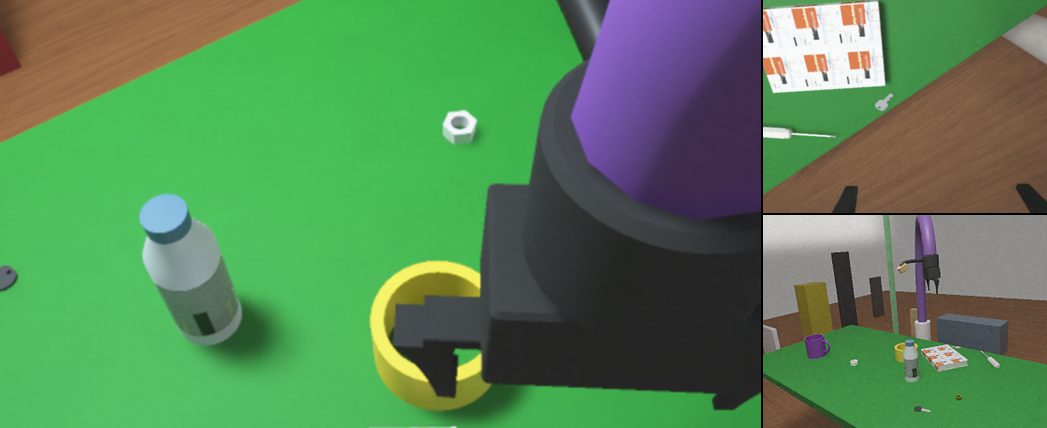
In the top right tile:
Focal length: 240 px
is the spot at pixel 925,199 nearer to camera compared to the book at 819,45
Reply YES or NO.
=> NO
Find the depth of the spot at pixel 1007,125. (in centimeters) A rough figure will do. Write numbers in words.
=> one hundred thirty-two centimetres
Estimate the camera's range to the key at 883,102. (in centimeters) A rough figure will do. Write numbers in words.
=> thirty-nine centimetres
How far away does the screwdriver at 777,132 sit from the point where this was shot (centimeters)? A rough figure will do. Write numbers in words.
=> forty centimetres
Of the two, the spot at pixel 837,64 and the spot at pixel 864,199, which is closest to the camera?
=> the spot at pixel 837,64
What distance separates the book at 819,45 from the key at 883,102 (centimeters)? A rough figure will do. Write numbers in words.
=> fourteen centimetres
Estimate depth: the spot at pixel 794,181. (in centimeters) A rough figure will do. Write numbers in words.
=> one hundred forty-five centimetres
